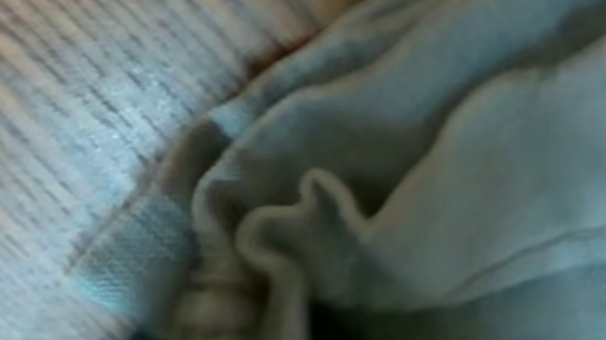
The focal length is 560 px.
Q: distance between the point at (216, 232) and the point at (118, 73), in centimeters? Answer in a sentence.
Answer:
The point at (216, 232) and the point at (118, 73) are 2.9 centimeters apart.
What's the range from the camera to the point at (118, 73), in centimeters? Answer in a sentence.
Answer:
Relative to the camera, the point at (118, 73) sits at a depth of 8.3 centimeters.
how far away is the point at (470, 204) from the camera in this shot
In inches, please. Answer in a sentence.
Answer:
In camera coordinates, the point at (470, 204) has a depth of 3.2 inches.
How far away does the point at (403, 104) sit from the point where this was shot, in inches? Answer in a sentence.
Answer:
The point at (403, 104) is at a depth of 3.0 inches.
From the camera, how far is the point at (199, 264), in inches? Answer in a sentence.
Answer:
The camera is separated from the point at (199, 264) by 3.7 inches.
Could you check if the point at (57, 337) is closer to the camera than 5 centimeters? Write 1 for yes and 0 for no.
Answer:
0
